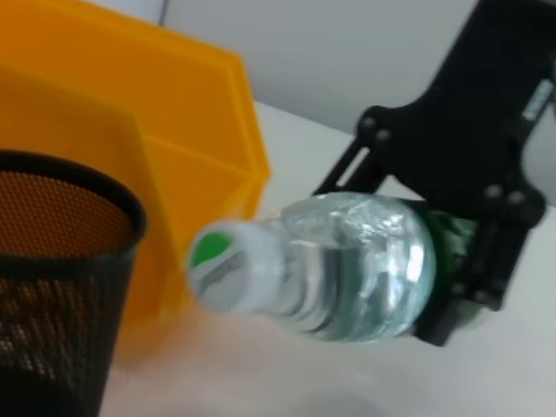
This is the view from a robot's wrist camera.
Input: how much behind the yellow trash can at x=40, y=87 is the point at x=368, y=399
Output: about 6.7 cm
Input: How far away from the viewer does the bottle at x=321, y=265 sit?
Output: about 34.2 cm
Input: What's the camera depth reading for the point at x=48, y=284?
Output: about 29.9 cm
